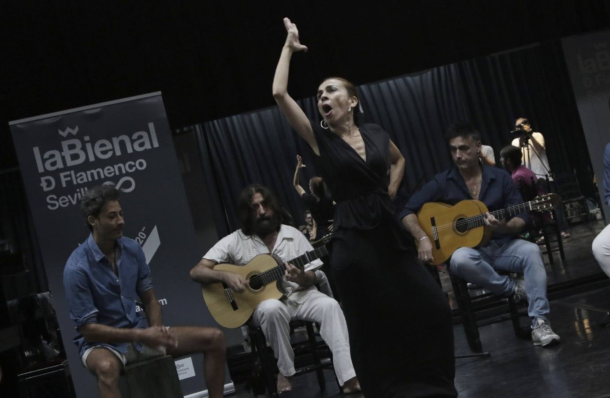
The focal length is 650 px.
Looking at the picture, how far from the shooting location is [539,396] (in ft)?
9.86

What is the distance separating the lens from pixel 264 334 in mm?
3973

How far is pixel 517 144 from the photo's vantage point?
6.88m

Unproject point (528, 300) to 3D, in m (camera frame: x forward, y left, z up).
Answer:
(4.09, -1.40, -0.63)

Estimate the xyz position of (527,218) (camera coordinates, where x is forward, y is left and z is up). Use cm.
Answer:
(410, -140, -12)

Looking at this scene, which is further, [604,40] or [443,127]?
[443,127]

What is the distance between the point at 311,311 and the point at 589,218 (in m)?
4.27

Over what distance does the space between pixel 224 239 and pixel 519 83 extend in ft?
14.9

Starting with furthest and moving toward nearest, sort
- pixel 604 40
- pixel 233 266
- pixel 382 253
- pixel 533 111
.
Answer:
1. pixel 533 111
2. pixel 604 40
3. pixel 233 266
4. pixel 382 253

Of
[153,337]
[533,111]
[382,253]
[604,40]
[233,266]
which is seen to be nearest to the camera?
[382,253]

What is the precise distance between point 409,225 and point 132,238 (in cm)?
186

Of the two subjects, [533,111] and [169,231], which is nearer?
[169,231]

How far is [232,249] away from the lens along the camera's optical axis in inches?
166

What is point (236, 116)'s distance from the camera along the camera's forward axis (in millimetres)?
7133

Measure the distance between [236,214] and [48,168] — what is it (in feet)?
9.27

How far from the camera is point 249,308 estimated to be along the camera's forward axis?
407 centimetres

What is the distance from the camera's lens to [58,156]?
14.5 ft

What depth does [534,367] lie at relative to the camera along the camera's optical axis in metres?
3.53

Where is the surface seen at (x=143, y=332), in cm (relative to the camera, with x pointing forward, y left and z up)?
(321, 80, -66)

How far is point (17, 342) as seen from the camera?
14.3 feet

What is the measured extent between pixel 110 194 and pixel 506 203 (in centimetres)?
244

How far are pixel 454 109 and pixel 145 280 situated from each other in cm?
488

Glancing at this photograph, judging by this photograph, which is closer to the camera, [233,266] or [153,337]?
[153,337]
